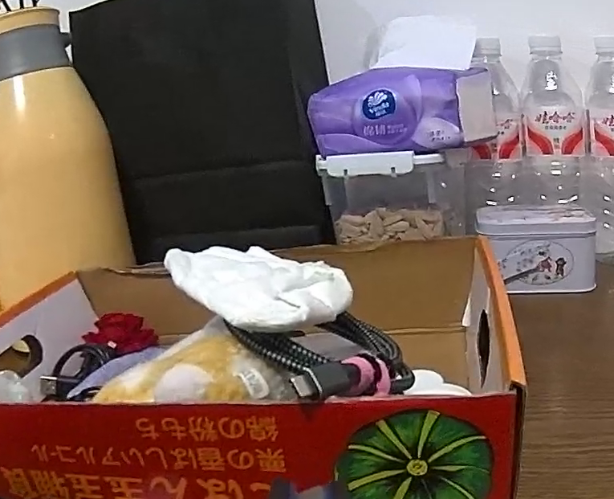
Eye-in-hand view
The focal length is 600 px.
Which is nearer in depth, the surface at <209, 205> or the surface at <547, 412>?
The surface at <547, 412>.
closest to cam between the surface at <143, 34> and the surface at <316, 248>?
The surface at <316, 248>.
Tell me the distance from the viewpoint to the surface at <546, 267>.
47.9 cm.
In three-dimensional space, how far apart are the surface at <436, 98> and the surface at <546, 267>?
16.9 cm.
Is the black paper bag @ <210, 104> farther from the camera than the surface at <436, 98>?
Yes.
Now find how far the black paper bag @ <210, 104> is from the surface at <547, 412>.
41.0 cm.
